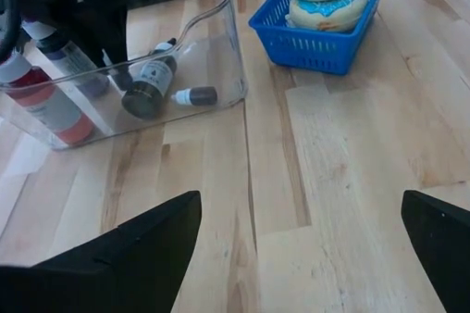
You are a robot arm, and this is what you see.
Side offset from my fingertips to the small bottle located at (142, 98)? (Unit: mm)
Left 139 mm
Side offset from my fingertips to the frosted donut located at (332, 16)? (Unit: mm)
Right 43 mm
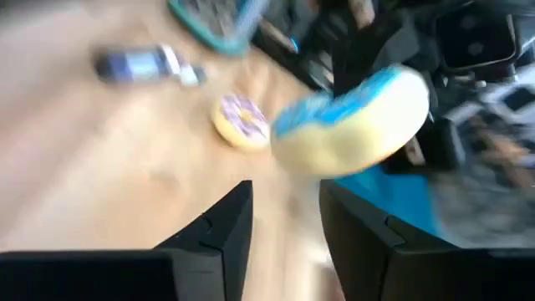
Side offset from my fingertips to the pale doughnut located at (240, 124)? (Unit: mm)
Left 45 mm
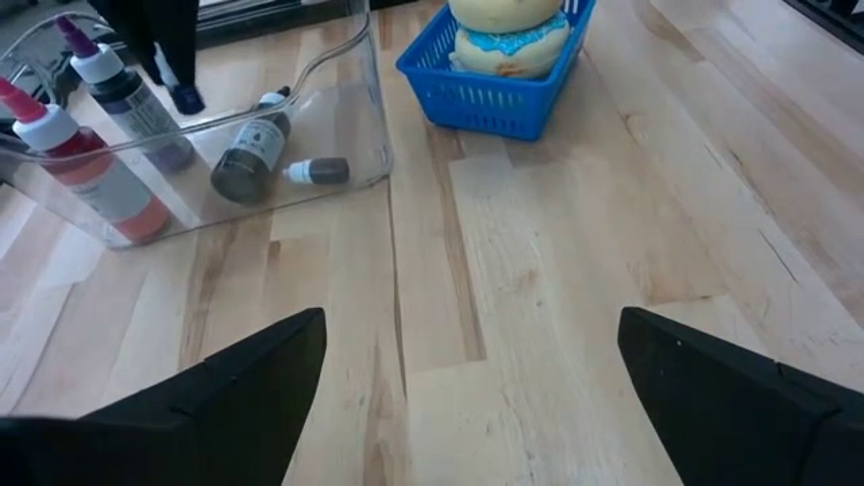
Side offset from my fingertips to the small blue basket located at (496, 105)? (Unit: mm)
Right 31 mm
